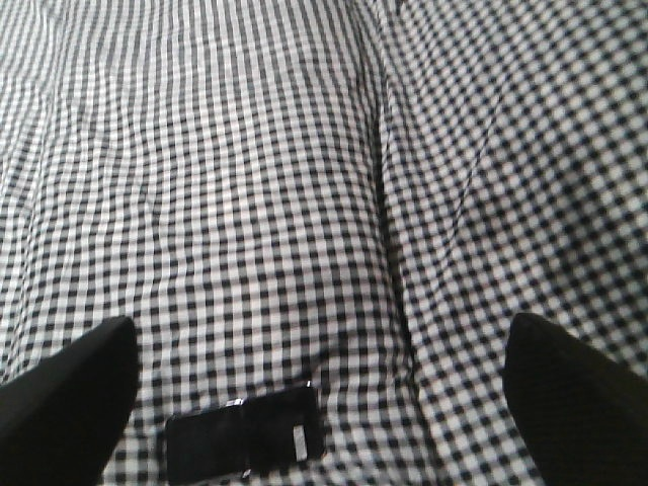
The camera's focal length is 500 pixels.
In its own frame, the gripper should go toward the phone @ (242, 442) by 0.081 meters left and 0.305 meters down.
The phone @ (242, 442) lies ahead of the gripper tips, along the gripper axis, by 0.283 meters.
